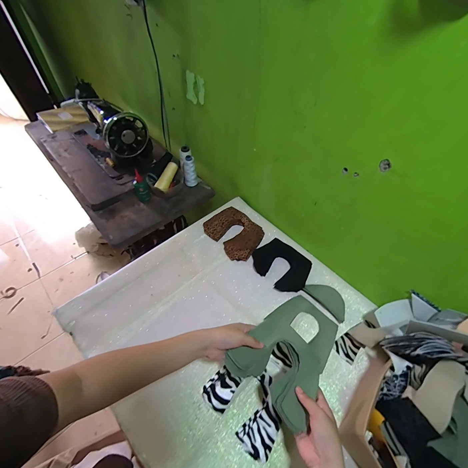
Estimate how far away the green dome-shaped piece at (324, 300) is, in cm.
62.1
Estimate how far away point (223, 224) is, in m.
0.723
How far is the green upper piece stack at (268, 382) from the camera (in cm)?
45.3
